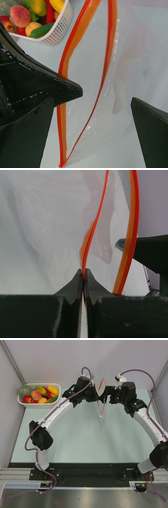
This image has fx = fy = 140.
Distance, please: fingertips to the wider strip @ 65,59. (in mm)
Around 57 millimetres.
